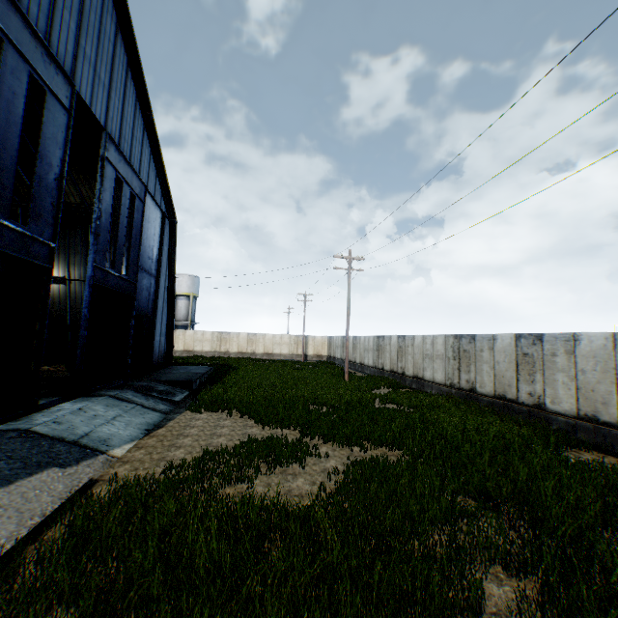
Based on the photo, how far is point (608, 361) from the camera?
9.66 meters

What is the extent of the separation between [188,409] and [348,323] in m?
12.9

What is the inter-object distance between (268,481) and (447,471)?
4103mm

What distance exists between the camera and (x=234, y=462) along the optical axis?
741 cm

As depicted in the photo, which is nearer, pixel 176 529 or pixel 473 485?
pixel 176 529

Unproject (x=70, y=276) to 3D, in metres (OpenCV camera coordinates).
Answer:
(-17.25, -2.33, 22.30)

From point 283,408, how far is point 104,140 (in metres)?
13.1

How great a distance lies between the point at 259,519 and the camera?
463 centimetres

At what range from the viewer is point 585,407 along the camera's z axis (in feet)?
33.6

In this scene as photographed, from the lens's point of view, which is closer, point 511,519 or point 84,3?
point 511,519

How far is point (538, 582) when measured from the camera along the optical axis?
421 centimetres

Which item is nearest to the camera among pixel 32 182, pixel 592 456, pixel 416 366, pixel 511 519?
pixel 511 519

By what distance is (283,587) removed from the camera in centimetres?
346

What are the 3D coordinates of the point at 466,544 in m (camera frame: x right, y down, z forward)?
(2.32, 3.45, 4.54)

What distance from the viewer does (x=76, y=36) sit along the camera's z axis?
10.5m

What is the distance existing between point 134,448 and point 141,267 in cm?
1193

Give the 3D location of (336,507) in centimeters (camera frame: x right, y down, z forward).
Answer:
(45, 322, 501)

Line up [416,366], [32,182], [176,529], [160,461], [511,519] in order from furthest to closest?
[416,366] > [32,182] > [160,461] > [511,519] > [176,529]

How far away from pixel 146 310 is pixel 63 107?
1121 centimetres

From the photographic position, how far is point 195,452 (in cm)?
836

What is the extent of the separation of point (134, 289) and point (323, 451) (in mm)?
13230

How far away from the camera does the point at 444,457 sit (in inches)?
317

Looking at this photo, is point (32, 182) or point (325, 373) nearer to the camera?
point (32, 182)
